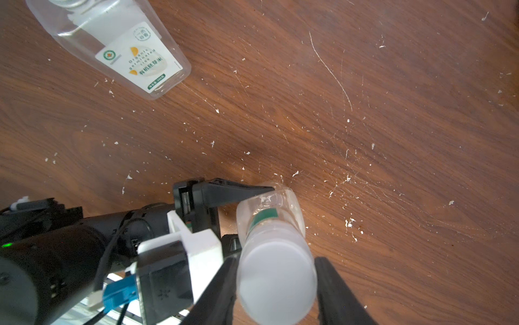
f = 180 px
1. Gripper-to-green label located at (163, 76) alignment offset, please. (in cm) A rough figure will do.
15 centimeters left and 8 centimeters up.
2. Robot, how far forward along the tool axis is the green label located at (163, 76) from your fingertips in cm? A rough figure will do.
About 21 centimeters.
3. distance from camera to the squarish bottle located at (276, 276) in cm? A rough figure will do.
About 8 centimeters.
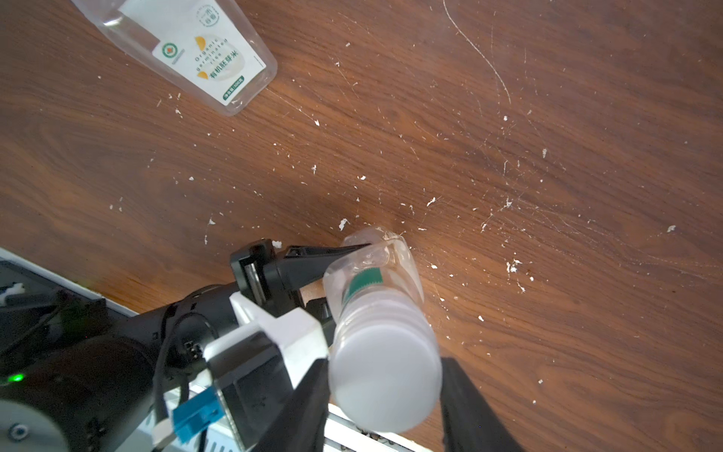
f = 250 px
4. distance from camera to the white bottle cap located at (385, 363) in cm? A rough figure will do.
About 8 centimeters.
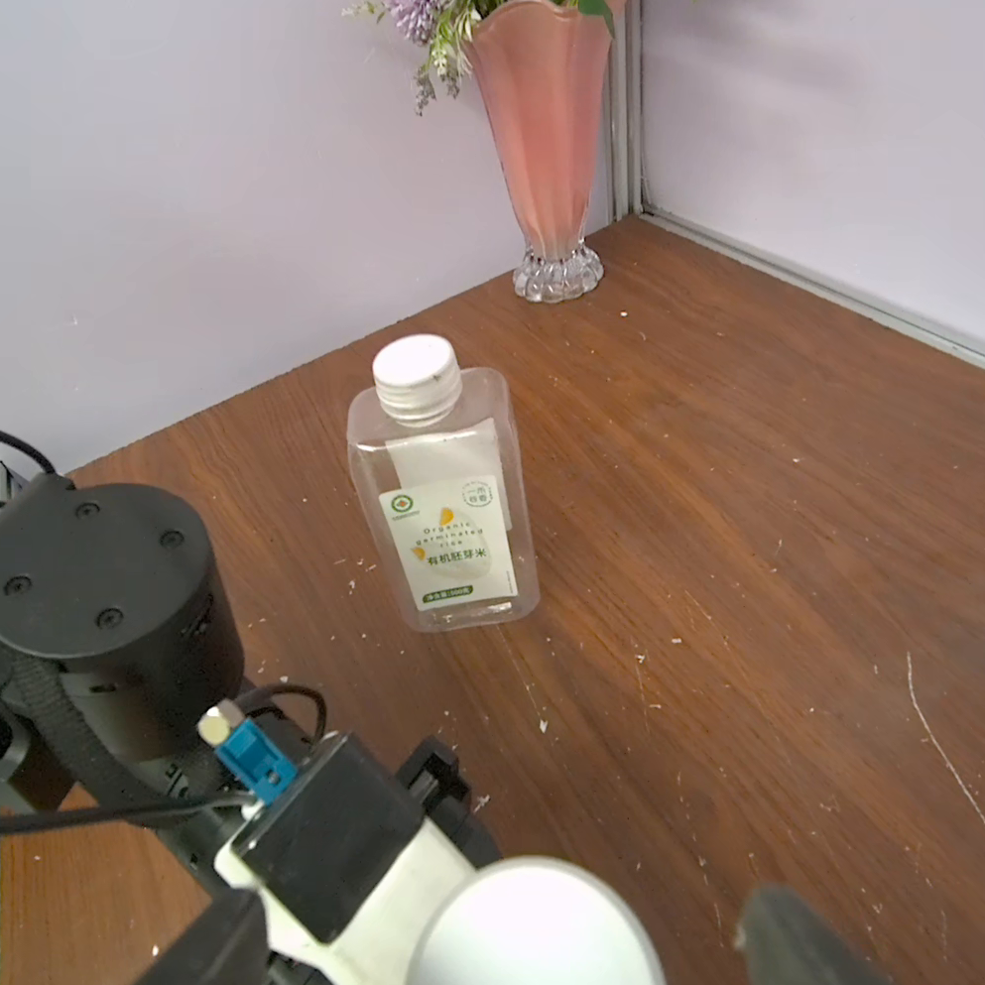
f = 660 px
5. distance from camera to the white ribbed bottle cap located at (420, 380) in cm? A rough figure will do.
About 30 centimeters.
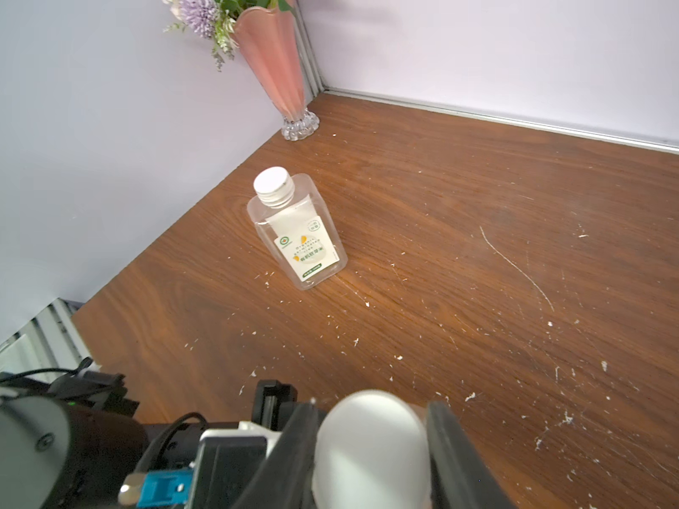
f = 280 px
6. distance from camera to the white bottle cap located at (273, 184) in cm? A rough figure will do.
About 31 centimeters.
